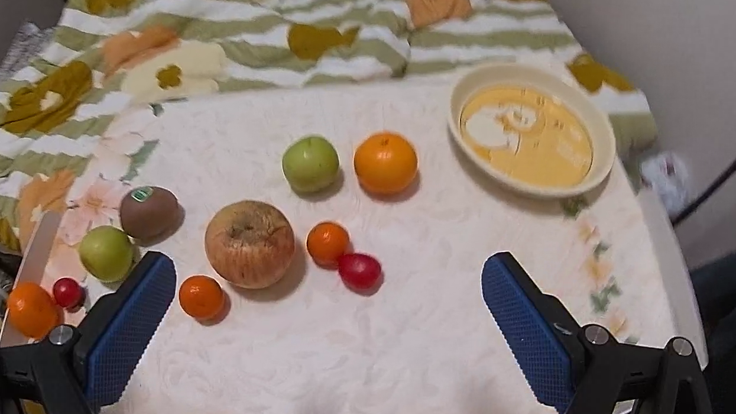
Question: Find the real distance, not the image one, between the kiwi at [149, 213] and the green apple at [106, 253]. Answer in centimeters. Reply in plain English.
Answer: A string stretched from the kiwi at [149, 213] to the green apple at [106, 253] would measure 5.9 cm.

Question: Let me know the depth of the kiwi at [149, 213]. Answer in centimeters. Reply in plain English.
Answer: The camera is separated from the kiwi at [149, 213] by 31.3 cm.

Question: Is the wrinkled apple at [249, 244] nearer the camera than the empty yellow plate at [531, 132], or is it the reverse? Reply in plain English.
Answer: Comparing the wrinkled apple at [249, 244] with the empty yellow plate at [531, 132], the nearer to the camera is the wrinkled apple.

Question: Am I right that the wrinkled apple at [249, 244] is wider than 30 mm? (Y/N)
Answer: Y

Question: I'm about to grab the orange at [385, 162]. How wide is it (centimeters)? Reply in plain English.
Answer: To grasp the orange at [385, 162], the gripper must open about 5.8 cm.

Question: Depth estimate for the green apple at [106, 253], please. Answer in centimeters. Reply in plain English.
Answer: The green apple at [106, 253] is at a depth of 27.8 cm.

